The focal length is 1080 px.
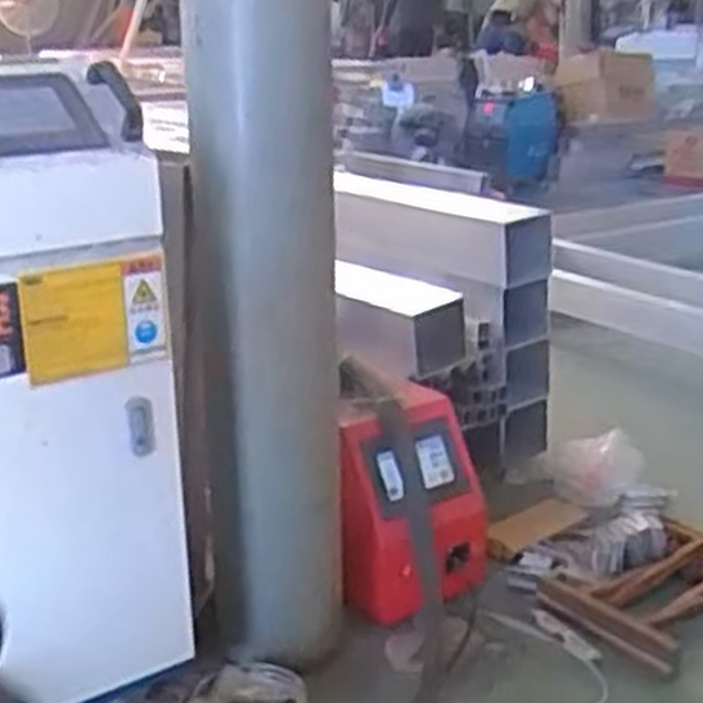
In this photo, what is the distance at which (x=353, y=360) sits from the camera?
1955 millimetres

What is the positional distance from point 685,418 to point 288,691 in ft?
4.33

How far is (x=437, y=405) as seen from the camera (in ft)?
6.21

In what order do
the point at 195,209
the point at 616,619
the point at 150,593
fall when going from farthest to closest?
1. the point at 616,619
2. the point at 195,209
3. the point at 150,593

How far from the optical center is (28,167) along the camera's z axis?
50.38 inches

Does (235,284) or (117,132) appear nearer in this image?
(117,132)

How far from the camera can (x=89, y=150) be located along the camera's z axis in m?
1.32

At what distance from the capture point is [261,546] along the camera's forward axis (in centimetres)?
173.4

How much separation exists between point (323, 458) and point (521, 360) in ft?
2.25

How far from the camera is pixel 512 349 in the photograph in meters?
2.21

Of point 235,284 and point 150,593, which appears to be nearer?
point 150,593

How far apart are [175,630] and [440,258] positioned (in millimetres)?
1151

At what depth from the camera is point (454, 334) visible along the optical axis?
2.16 m

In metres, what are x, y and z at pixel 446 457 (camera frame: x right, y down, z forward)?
(0.166, 0.185, 1.891)

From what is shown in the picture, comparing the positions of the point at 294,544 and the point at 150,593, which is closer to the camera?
the point at 150,593

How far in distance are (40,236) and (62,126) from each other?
0.15 m

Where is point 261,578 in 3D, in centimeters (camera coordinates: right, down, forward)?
(-14.5, 36.5, 174.7)

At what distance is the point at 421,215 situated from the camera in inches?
94.98

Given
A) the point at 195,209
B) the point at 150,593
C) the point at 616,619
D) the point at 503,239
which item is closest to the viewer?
the point at 150,593

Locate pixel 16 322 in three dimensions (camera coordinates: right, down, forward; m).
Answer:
(-0.400, -0.035, 1.301)

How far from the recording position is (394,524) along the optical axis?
1.81 meters

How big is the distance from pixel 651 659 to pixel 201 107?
108.8 cm

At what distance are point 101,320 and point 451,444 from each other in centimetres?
77.9
